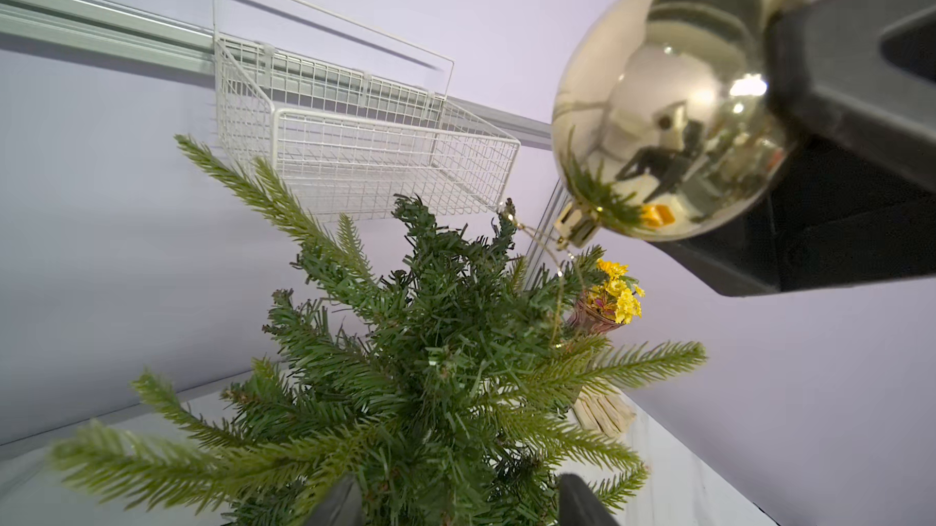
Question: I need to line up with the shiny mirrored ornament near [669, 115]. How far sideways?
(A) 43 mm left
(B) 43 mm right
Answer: B

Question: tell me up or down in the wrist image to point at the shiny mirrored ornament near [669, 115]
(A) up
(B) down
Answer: A

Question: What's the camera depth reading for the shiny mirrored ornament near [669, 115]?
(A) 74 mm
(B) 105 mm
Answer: A

